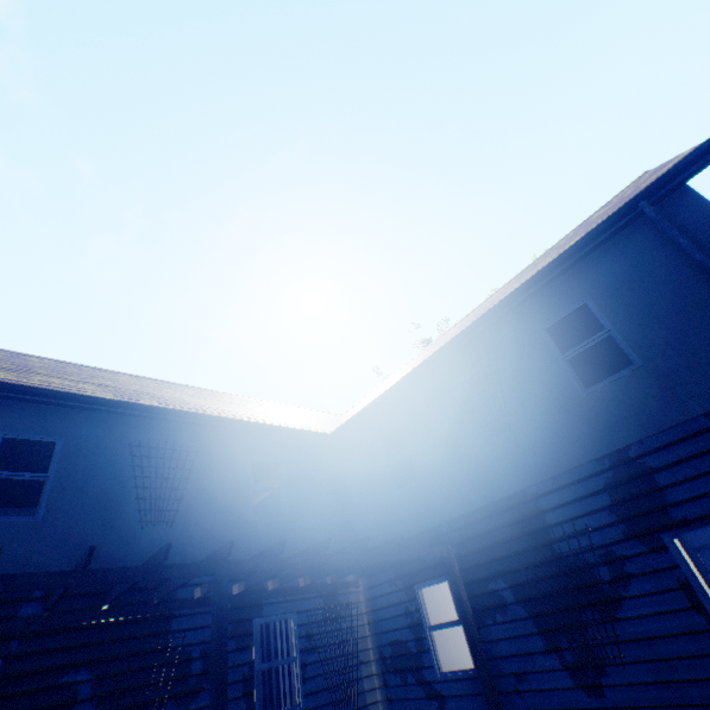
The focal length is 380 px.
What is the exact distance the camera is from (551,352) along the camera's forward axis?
24.2 feet

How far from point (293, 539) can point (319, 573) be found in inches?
49.3

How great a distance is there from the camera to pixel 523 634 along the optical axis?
6588 mm

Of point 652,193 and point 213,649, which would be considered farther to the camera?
point 652,193

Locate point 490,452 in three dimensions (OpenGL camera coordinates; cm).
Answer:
(275, -199, -785)

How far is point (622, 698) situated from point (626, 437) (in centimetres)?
359

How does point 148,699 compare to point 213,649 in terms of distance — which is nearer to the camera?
point 213,649

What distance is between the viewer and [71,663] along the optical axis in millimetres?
5908

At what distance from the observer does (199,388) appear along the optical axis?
15.9 m

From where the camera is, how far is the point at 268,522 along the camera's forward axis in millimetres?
9188

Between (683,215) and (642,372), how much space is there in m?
2.63

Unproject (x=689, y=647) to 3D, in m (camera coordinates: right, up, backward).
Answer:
(4.30, -3.77, -5.08)

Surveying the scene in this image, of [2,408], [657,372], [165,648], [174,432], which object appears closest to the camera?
[657,372]

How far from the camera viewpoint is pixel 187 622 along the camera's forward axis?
23.3 feet

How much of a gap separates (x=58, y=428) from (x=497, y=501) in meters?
8.85

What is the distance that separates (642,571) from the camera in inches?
221

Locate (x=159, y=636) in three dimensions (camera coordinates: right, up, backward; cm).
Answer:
(-348, -502, -675)

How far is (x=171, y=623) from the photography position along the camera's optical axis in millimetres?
6960

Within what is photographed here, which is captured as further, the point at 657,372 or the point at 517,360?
the point at 517,360

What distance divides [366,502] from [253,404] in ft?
21.0

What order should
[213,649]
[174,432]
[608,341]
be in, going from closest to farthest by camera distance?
[213,649] → [174,432] → [608,341]

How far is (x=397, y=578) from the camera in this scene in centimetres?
887

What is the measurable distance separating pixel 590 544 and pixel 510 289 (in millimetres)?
5569
